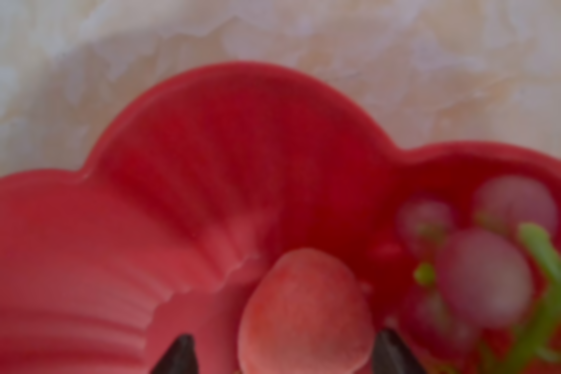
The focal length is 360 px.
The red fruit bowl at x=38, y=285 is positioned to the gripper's left.
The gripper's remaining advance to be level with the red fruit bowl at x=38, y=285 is 2.8 centimeters.
